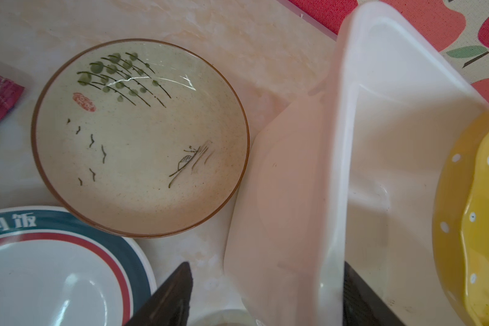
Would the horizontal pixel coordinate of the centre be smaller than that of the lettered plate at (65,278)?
No
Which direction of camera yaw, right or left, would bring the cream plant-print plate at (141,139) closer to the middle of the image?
Left
